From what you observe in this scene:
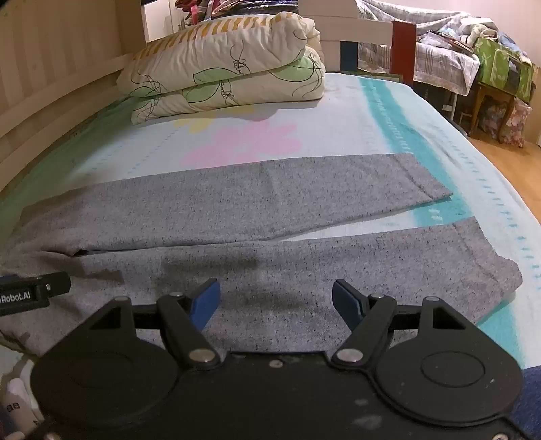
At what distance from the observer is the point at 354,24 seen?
0.751 metres

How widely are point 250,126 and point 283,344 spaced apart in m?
0.494

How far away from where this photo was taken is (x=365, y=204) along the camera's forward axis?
324mm

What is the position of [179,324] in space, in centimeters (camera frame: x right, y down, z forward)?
(-3.0, 3.1, 6.8)

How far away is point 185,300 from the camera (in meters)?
0.092

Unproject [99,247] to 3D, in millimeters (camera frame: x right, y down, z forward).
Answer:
(-246, 35, 285)

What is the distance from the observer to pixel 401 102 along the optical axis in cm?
68.0

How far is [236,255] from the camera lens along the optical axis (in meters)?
0.262

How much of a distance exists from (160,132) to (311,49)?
51.0 centimetres

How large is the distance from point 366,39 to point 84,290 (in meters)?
1.176

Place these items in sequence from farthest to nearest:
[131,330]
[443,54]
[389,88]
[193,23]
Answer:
[193,23] → [443,54] → [389,88] → [131,330]

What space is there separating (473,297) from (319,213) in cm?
21.5

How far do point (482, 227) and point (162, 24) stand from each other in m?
1.799

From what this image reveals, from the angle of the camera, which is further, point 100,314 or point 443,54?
point 443,54

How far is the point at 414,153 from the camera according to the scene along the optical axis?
42.7 centimetres

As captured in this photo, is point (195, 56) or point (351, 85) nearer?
point (195, 56)

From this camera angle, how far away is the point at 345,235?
0.286 m

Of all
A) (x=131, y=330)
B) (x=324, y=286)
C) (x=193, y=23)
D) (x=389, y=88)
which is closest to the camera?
(x=131, y=330)

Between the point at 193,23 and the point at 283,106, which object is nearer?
the point at 283,106

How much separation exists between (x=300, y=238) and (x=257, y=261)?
2.35 inches

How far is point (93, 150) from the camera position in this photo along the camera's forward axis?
58.6 centimetres

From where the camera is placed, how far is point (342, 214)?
312 mm

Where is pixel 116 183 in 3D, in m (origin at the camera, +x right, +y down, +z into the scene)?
(-0.322, -0.078, 0.424)
